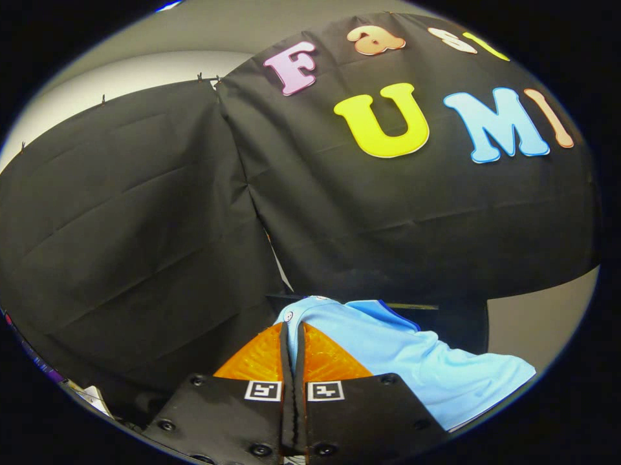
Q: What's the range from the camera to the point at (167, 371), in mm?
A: 531 mm
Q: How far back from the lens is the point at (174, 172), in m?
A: 0.712 m
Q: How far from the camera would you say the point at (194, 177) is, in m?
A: 0.771 m
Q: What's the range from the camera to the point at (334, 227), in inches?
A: 32.9 in
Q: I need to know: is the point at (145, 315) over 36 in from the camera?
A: No
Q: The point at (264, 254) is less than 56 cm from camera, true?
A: No
